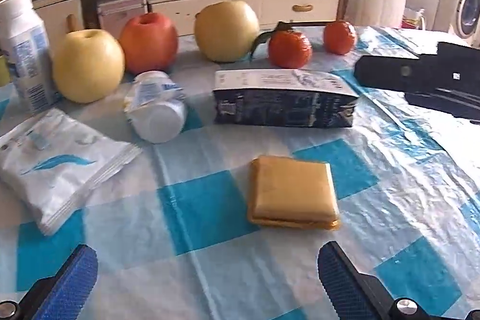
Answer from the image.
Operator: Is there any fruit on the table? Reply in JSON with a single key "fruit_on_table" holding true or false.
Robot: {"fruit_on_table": true}
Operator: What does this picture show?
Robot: A table with a checked cover holds fruit, white bottles, a dark box, a silvery-white packet and a shiny gold square item, with gripper fingers at the bottom edge.
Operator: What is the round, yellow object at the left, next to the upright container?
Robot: An apple
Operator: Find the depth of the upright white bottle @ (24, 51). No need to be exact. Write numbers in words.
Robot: nine inches
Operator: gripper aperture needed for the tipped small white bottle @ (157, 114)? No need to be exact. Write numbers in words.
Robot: two inches
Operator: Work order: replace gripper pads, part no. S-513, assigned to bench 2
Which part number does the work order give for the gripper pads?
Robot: The part number for the gripper pads is S-513.
